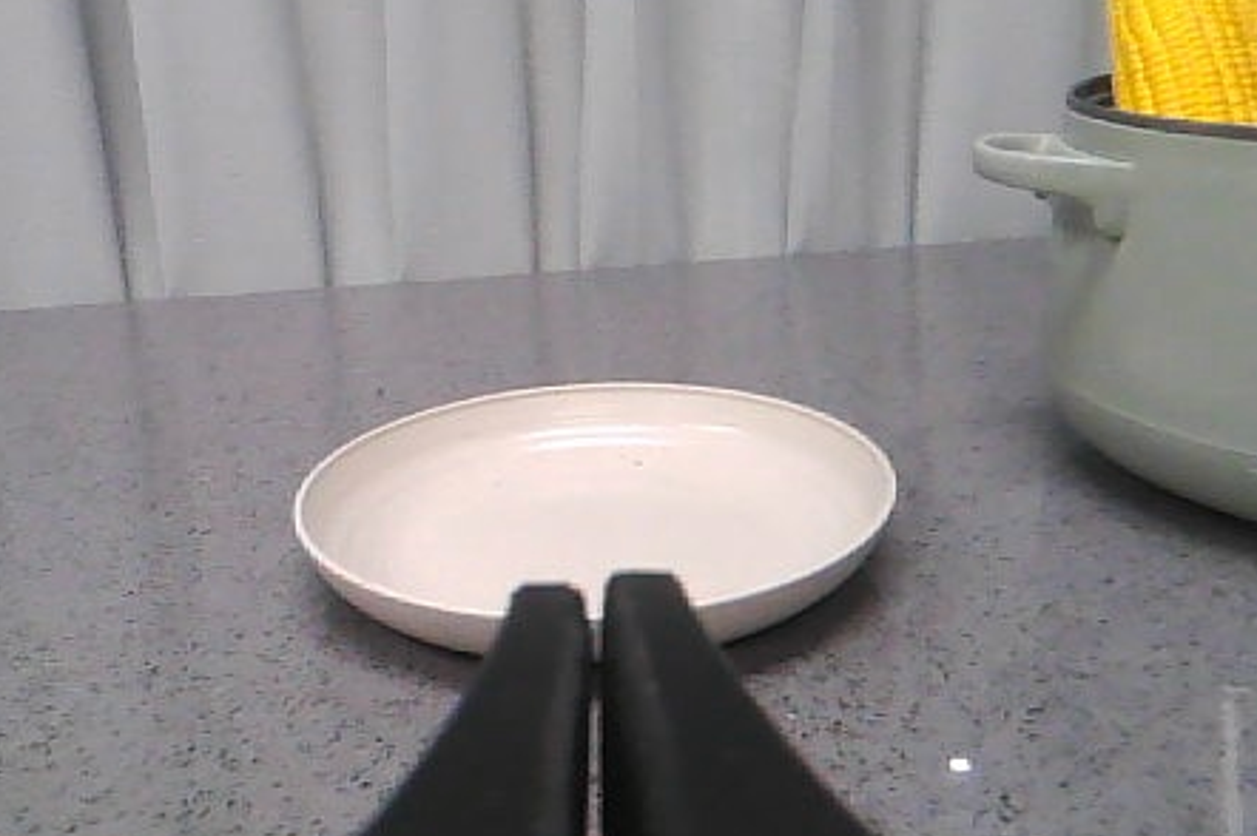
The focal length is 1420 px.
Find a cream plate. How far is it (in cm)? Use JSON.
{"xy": [743, 493], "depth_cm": 49.8}
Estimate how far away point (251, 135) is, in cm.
84.2
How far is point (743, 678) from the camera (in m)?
0.394
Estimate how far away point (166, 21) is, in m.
0.816
